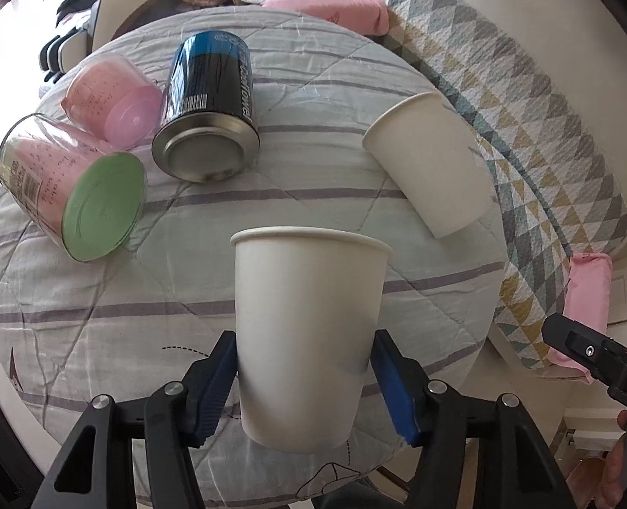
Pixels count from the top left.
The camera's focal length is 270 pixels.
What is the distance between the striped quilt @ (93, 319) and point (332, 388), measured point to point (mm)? About 145 mm
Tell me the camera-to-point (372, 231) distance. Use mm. About 177 mm
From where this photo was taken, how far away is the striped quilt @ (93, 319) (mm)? About 117 mm
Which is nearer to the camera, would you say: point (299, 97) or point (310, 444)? Point (310, 444)
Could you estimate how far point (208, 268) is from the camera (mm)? About 146 mm
